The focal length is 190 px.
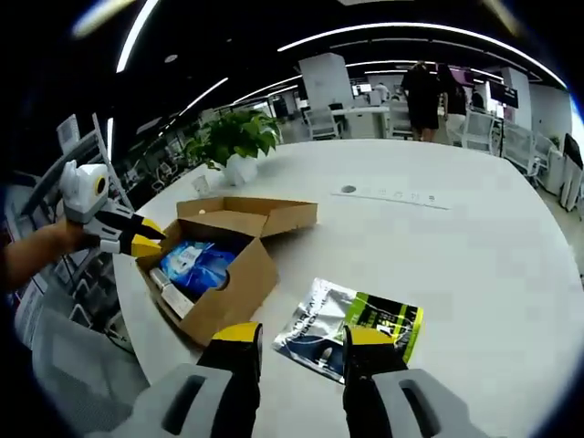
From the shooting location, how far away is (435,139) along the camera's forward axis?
1.93 m

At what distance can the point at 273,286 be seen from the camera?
0.947 feet

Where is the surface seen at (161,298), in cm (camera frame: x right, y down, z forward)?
(-22.0, 10.2, 23.6)

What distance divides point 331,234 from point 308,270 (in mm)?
90

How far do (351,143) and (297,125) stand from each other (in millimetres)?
4391

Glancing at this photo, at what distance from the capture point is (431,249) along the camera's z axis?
26.5 centimetres

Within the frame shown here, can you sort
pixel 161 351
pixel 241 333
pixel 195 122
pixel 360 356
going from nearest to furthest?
1. pixel 360 356
2. pixel 241 333
3. pixel 161 351
4. pixel 195 122

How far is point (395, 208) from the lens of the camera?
373mm

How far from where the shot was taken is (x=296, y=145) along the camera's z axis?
1080 millimetres

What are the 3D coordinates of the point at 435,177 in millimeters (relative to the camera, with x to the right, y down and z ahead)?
(386, -164, 438)

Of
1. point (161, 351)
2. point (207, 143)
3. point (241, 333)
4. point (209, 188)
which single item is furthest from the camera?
point (209, 188)

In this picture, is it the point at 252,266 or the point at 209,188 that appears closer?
the point at 252,266

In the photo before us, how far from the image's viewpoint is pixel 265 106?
4843mm

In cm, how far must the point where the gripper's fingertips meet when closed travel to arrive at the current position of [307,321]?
11.8

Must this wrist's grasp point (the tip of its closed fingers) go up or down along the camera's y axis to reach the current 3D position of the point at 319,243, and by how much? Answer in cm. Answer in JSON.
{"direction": "up", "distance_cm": 4.0}

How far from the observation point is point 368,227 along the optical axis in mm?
347

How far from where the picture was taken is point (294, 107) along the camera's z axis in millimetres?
4863

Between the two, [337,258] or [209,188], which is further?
[209,188]

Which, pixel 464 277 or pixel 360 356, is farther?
pixel 464 277

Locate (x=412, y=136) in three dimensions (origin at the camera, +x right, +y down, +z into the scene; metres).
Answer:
(1.613, -1.420, 2.180)

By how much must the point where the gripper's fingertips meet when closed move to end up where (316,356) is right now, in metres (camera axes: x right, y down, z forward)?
(0.006, 0.085, 0.063)

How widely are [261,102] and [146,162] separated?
3.92 meters

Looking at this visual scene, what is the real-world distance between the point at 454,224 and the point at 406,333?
245 mm

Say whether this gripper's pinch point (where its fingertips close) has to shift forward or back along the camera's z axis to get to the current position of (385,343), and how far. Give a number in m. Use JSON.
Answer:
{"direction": "back", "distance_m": 0.059}

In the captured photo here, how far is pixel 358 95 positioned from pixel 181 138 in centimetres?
534.4

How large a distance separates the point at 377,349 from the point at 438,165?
2.180 ft

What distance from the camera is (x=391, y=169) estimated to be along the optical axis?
52.8 cm
